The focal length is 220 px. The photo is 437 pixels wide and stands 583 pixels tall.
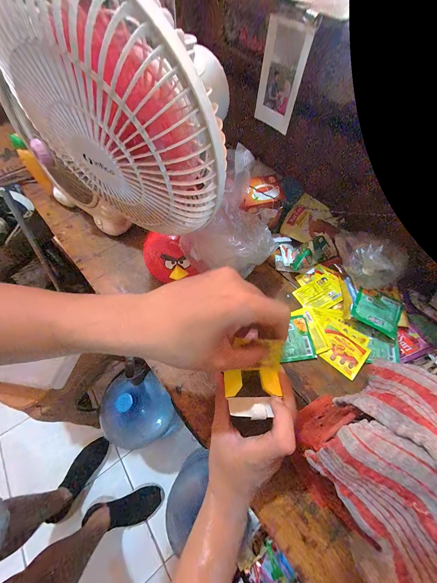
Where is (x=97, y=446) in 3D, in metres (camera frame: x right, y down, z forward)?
(-0.539, 0.698, 0.996)

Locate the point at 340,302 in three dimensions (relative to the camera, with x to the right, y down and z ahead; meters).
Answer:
(0.221, 0.020, 0.381)

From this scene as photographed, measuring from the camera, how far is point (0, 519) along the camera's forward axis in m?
0.472

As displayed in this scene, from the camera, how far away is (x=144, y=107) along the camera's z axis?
0.473ft

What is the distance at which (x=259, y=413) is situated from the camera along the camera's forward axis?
8.45 inches

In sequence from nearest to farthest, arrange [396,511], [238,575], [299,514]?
1. [396,511]
2. [299,514]
3. [238,575]

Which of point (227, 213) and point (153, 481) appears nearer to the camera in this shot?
point (227, 213)

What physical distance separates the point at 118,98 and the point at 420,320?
0.492 meters

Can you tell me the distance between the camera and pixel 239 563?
74.5cm

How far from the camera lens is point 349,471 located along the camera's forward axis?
149mm

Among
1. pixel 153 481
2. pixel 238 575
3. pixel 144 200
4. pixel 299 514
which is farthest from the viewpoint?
pixel 153 481

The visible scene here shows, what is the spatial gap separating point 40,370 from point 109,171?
2.027 ft

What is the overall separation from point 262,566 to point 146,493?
0.495m

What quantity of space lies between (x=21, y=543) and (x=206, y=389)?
850mm

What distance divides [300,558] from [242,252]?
1.215ft

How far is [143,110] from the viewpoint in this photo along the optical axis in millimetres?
147

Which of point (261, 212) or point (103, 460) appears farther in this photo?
point (103, 460)

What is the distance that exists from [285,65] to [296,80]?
0.079 feet

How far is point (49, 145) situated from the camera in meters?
0.237

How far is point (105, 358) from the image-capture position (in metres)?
0.708

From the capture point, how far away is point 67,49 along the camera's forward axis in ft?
0.436

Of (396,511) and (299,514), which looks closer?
(396,511)

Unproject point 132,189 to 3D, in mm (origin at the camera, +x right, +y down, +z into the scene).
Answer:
(-83, -99, 216)
